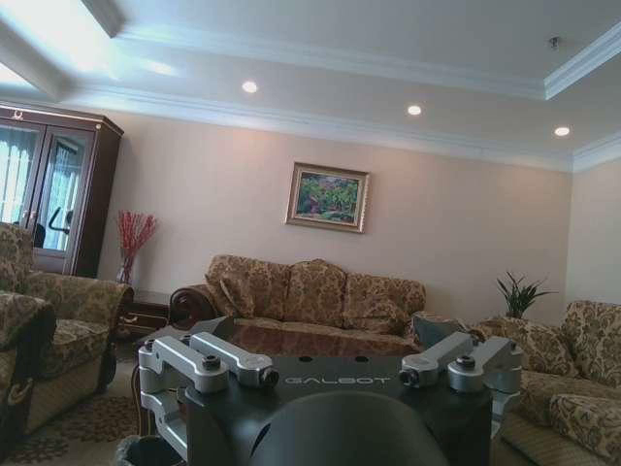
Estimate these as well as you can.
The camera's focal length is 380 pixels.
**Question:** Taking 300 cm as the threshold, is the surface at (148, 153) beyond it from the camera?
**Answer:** Yes

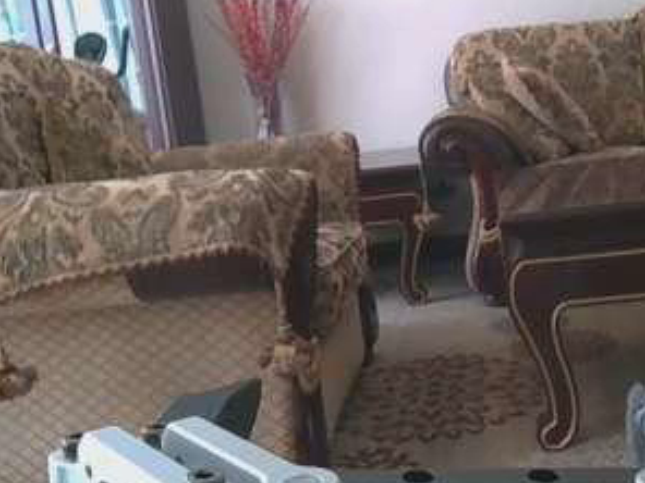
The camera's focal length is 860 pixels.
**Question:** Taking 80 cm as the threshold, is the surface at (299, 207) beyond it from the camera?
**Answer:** Yes

